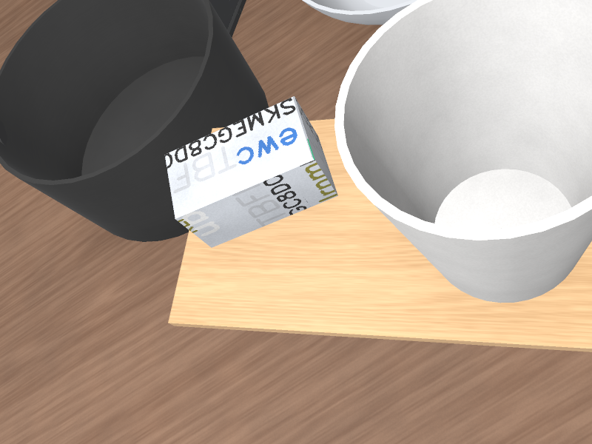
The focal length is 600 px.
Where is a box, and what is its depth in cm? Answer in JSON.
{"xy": [249, 174], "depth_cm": 27.2}
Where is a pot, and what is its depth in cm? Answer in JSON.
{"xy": [115, 101], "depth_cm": 49.8}
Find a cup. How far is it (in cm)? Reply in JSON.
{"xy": [478, 138], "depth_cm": 25.1}
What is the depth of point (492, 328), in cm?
24.4
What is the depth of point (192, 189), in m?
0.280
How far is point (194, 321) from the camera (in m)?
0.295
